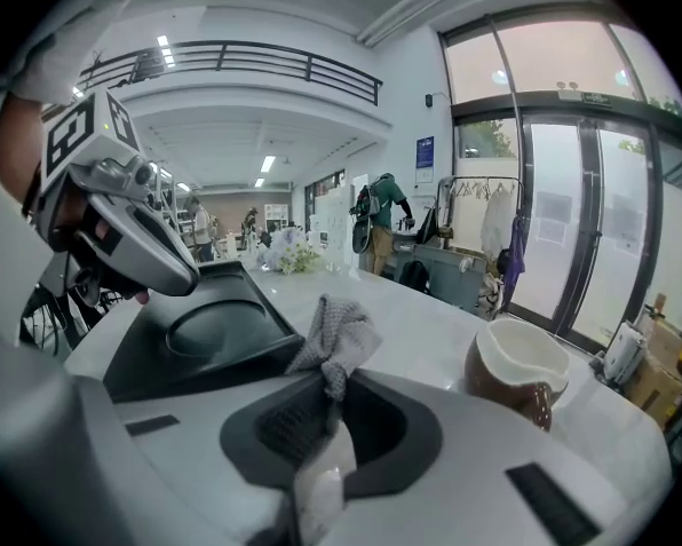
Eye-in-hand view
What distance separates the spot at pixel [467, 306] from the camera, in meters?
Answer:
1.527 meters
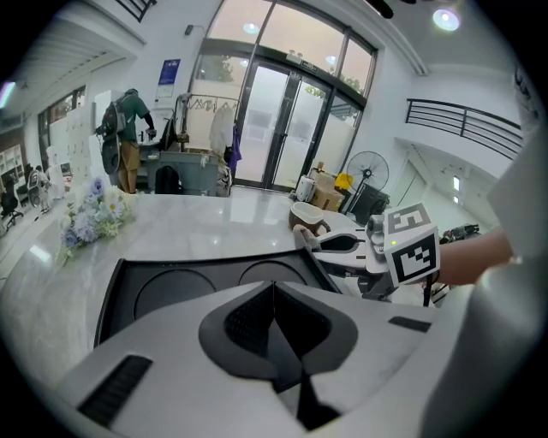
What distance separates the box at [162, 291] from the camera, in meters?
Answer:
0.091 meters
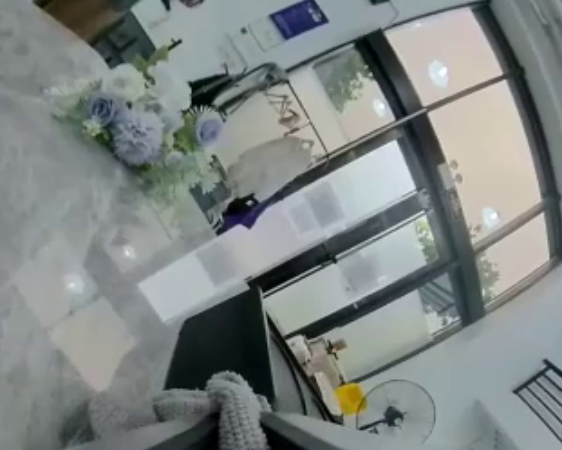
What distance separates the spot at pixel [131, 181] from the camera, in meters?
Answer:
0.281 meters
